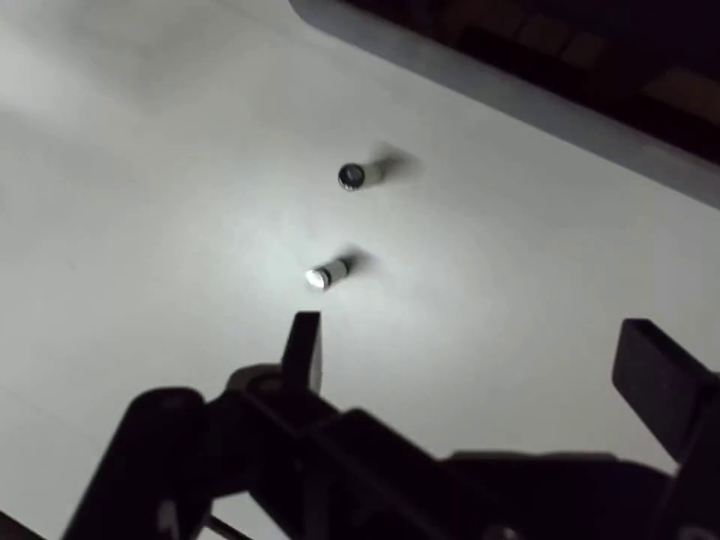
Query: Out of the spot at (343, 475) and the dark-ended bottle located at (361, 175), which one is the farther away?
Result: The dark-ended bottle located at (361, 175) is further.
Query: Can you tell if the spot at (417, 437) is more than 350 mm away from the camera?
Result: Yes
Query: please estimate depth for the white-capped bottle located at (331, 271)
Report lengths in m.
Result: 0.562 m from the camera.
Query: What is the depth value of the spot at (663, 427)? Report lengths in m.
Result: I'd say 0.135 m.
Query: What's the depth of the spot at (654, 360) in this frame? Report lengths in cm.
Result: I'd say 13.8 cm.
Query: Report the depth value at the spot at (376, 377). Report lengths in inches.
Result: It's 23.0 in away.
